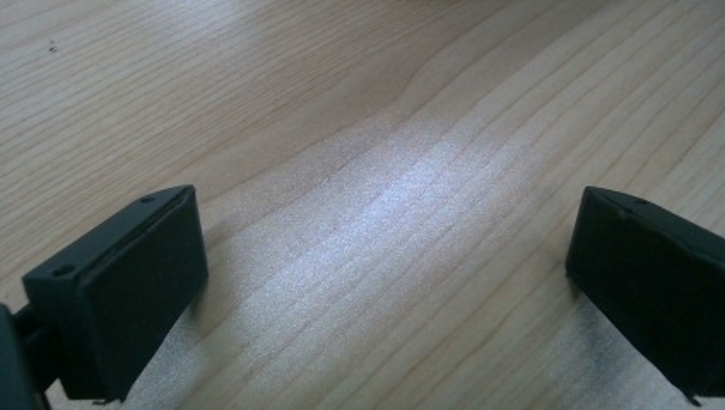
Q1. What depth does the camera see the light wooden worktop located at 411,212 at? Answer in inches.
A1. Close to 4.1 inches.

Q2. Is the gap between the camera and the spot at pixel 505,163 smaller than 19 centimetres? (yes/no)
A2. Yes.

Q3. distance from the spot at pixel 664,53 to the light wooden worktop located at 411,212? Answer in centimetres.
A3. That's roughly 10.8 centimetres.

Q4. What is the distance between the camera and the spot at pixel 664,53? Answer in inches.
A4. 5.0 inches, roughly.

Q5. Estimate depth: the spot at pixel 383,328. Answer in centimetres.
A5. 9.3 centimetres.

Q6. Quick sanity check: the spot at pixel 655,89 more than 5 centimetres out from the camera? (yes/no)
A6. Yes.

